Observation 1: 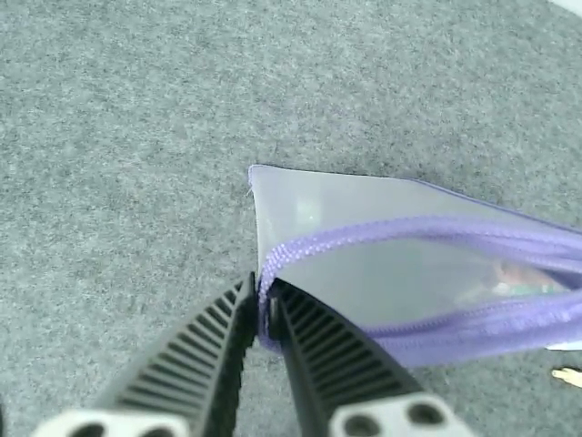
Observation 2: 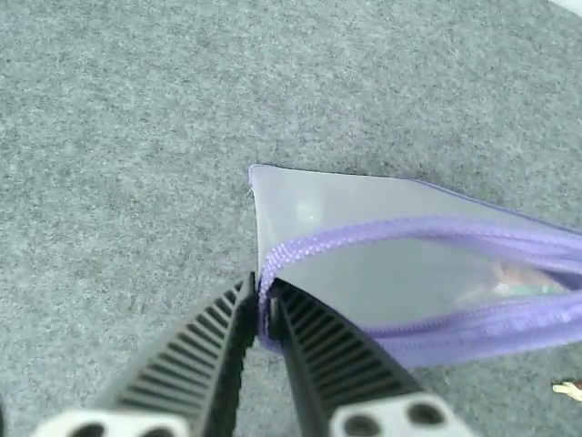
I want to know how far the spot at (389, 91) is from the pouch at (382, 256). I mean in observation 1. 12.8 cm
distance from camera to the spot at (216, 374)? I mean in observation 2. 8.9 cm
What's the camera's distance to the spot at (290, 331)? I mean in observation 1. 10.2 cm
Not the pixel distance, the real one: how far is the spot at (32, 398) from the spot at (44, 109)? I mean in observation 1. 18.6 cm
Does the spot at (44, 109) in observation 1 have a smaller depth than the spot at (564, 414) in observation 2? Yes
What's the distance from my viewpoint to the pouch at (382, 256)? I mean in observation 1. 26.9 cm
